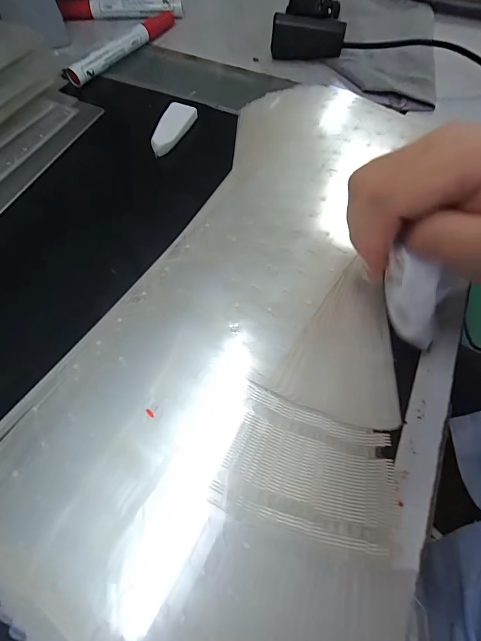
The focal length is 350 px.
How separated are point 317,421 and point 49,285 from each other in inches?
12.96

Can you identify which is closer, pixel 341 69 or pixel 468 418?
pixel 341 69

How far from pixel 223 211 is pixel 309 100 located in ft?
0.515

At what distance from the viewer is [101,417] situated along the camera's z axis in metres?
0.202

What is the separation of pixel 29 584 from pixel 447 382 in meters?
0.239

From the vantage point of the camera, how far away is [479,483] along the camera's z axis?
14.00 inches

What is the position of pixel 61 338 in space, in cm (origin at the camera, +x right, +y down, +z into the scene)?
(-20.1, 2.1, 40.4)

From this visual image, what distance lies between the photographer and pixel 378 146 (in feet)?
0.958

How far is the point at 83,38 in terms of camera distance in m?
0.386

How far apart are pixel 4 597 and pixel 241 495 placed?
0.116m

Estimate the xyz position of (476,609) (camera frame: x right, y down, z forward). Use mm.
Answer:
(189, 231, 278)

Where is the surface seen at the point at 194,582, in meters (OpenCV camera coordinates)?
(-0.021, 0.119, 0.163)

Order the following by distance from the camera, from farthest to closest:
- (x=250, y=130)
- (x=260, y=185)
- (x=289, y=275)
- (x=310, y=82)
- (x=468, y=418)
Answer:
(x=468, y=418)
(x=310, y=82)
(x=250, y=130)
(x=260, y=185)
(x=289, y=275)

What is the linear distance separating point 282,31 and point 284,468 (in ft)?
1.272

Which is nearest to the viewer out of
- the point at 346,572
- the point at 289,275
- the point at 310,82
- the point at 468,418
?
the point at 346,572

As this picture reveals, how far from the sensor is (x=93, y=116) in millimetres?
322

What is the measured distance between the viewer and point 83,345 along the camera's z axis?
221 mm

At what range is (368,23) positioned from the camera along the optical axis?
390mm

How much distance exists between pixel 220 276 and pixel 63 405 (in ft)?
0.400

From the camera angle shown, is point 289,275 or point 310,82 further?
point 310,82

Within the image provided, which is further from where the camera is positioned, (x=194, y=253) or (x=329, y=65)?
(x=329, y=65)

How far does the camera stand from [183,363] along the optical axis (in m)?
0.214

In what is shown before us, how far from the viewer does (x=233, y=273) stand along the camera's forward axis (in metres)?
0.238
